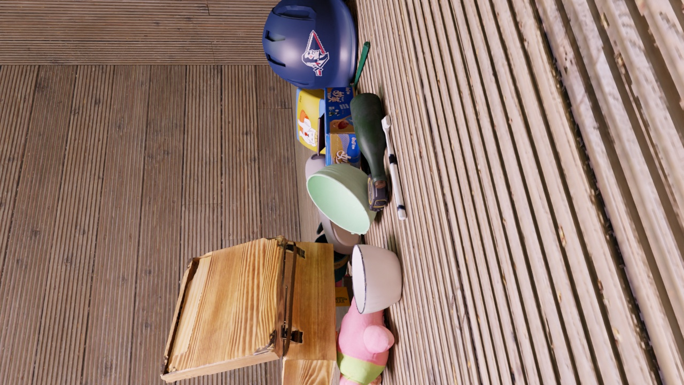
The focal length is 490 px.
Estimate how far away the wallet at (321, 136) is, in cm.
116.9
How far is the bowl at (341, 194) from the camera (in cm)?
93.2
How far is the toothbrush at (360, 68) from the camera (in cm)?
102.9
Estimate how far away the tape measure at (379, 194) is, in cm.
84.4
